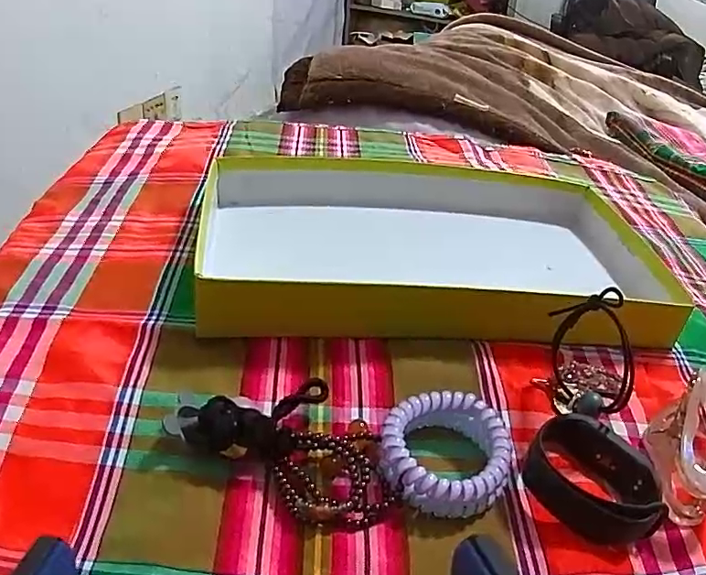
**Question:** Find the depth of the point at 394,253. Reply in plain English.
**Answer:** Relative to the camera, the point at 394,253 sits at a depth of 13.3 inches.

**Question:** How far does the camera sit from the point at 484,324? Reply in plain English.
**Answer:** From where the picture was taken, the point at 484,324 is about 10.7 inches away.

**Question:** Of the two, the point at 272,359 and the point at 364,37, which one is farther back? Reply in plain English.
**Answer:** Of the point at 272,359 and the point at 364,37, the more remote from the camera is the point at 364,37.

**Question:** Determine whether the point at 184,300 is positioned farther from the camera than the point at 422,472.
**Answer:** yes

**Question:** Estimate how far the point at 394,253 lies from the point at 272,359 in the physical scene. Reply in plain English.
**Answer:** The vector from the point at 272,359 to the point at 394,253 has a length of 4.7 inches.

